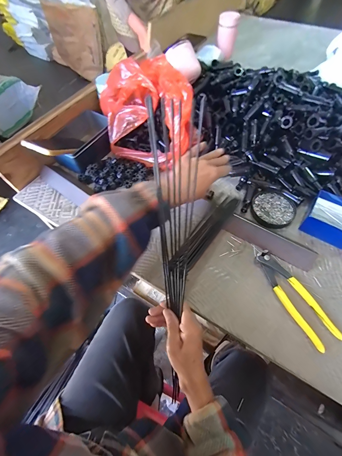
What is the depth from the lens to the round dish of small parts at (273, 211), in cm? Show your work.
Edges: (250, 208), (296, 208)
Actual size across the line of sight ≈ 9.4 cm
Size in the image = 296 - 250 = 46 px
Focal length ≈ 230 px
Depth = focal length * actual size / size in the image = 230 * 9.4 / 46 = 47.0 cm
